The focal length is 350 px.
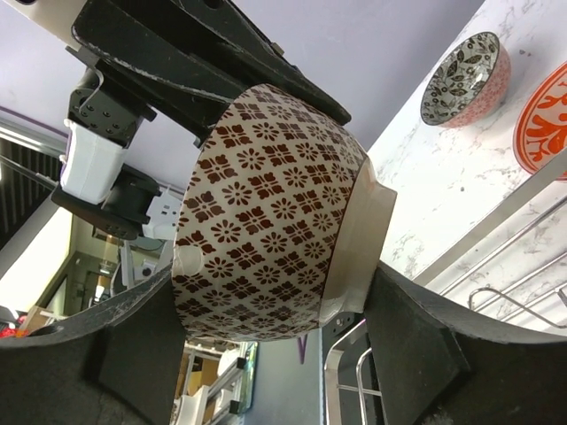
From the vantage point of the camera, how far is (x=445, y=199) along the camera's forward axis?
1.460 ft

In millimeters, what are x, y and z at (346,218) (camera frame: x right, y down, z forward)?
(22, 2, 119)

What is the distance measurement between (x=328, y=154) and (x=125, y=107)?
0.237 m

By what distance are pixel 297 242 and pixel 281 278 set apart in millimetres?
13

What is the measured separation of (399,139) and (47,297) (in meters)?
4.483

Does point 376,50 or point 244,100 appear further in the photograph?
point 376,50

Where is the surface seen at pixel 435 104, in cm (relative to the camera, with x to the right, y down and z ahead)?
(20.9, -14.8, 47.0)

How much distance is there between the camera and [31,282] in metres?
3.752

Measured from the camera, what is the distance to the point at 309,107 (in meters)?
0.136

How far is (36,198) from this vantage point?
12.475ft

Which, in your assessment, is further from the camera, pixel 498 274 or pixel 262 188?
pixel 498 274

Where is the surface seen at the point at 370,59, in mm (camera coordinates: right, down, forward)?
(169, -293, 657)

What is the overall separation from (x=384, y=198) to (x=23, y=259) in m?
4.599

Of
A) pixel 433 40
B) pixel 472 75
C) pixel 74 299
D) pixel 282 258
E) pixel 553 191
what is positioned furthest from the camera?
pixel 74 299

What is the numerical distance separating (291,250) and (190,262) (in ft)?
0.105

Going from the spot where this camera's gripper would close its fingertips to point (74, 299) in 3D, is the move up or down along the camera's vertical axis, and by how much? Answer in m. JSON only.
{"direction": "down", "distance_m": 1.038}

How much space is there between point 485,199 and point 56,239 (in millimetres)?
4714

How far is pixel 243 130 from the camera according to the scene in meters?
0.114

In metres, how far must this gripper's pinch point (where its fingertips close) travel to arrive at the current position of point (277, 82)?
0.085

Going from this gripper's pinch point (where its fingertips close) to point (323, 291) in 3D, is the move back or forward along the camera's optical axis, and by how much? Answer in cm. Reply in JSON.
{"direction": "back", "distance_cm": 2.9}

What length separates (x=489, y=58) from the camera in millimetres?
425

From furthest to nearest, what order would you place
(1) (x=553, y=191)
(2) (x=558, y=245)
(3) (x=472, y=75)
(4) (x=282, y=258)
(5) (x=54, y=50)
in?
(5) (x=54, y=50), (3) (x=472, y=75), (1) (x=553, y=191), (2) (x=558, y=245), (4) (x=282, y=258)

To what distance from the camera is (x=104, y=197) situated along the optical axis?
0.472 metres

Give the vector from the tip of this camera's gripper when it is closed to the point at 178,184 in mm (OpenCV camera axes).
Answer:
(-265, -95, 744)

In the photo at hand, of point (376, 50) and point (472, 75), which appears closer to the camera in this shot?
point (472, 75)

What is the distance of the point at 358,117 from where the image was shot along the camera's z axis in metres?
0.741

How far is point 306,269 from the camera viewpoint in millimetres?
113
